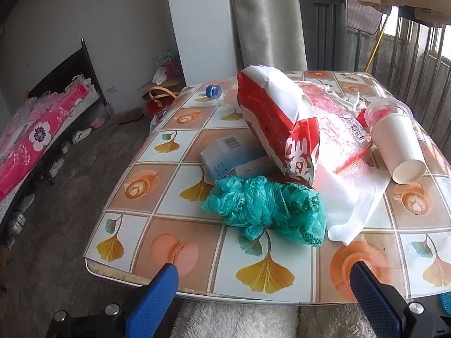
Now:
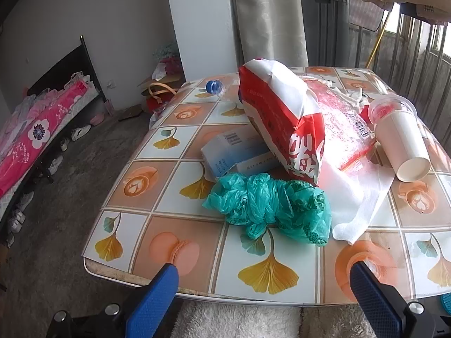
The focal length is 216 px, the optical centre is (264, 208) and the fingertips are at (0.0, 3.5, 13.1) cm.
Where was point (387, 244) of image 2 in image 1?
[382, 245]
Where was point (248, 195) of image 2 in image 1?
[246, 197]
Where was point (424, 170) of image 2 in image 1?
[419, 172]
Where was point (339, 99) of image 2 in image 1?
[335, 103]
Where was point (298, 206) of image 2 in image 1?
[294, 208]
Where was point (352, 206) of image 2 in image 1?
[347, 208]
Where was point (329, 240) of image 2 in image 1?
[324, 241]
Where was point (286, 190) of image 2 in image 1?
[282, 192]
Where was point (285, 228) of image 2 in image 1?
[282, 230]
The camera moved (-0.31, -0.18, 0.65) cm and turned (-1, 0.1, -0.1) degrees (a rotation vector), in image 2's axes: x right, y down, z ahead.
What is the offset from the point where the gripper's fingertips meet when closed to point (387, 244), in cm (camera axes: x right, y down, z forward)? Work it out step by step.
In image 1: (382, 245)
Lens distortion: too large to triangulate
Depth ≈ 19.4 cm
Right of the camera ≈ 12.6 cm
Down from the camera ≈ 3.8 cm
From the fingertips = (right, down, depth) - fingertips = (12.6, 3.8, 19.4) - (0.0, 3.5, 13.1) = (12.6, 0.3, 6.3) cm
If I closed now, would that point be between the fingertips? no
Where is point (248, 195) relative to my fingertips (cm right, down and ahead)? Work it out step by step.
In image 1: (246, 197)
Lens distortion: small
Corrected for the turn = (246, 197) rotated by (1, -0.1, 0.1) degrees = (246, 193)
Parallax in x = 246 - 248 = -2 px, too small to triangulate
Depth ≈ 18.4 cm
Right of the camera = (x - centre x) × depth / focal length = (248 - 264) × 18.4 / 216 = -1.4 cm
Down from the camera = (y - centre y) × depth / focal length = (195 - 208) × 18.4 / 216 = -1.1 cm
From the fingertips = (right, down, depth) - fingertips = (-1.4, -1.1, 18.4) - (0.0, 3.5, 13.1) = (-1.4, -4.6, 5.3) cm
If I closed now, would that point be between the fingertips? no
